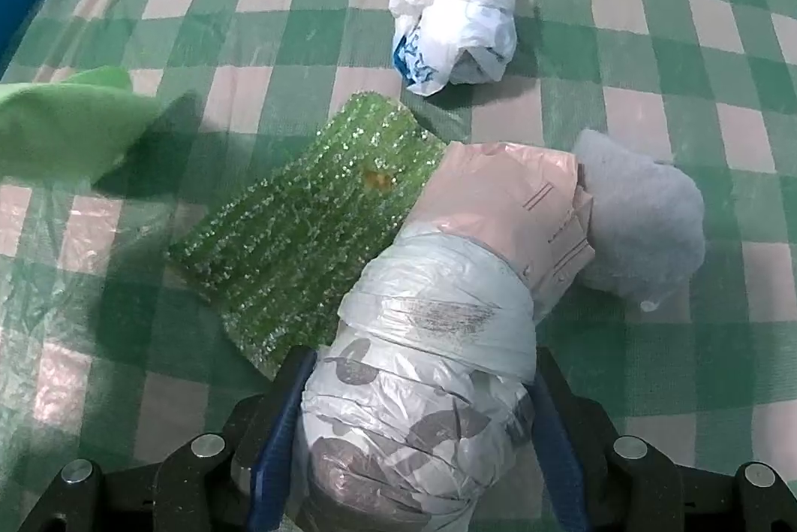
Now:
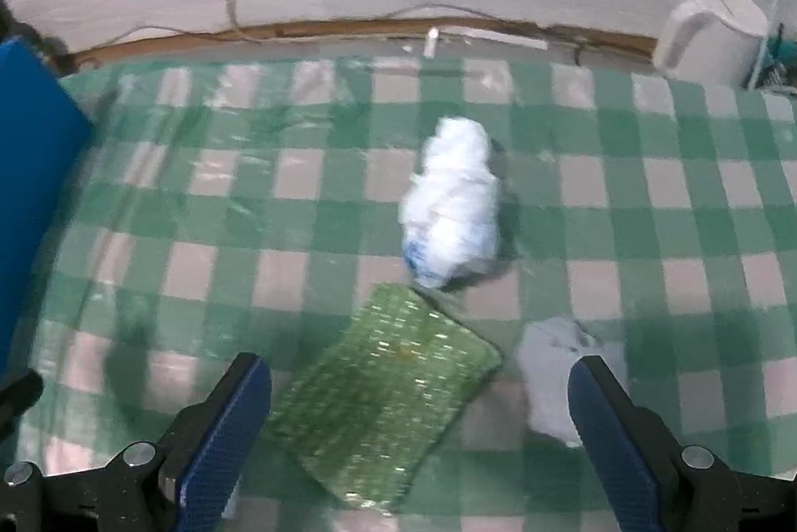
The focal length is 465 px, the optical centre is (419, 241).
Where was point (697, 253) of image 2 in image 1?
[755, 104]
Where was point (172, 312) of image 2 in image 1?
hidden
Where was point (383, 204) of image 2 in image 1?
[370, 11]
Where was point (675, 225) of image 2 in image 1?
[728, 69]
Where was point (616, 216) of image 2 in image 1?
[659, 45]
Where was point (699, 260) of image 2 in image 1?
[757, 112]
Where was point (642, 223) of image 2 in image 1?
[689, 58]
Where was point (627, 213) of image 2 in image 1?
[672, 45]
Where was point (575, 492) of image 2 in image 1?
[617, 388]
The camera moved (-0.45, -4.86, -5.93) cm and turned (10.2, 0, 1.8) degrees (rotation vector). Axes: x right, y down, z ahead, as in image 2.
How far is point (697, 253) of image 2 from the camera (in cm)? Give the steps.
Match in image 1: (755, 104)
Lens distortion: too large to triangulate
Depth by eye ≈ 25.0 cm
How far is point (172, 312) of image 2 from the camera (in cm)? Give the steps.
Match in image 1: hidden, so can't triangulate
Depth by eye ≈ 24.4 cm
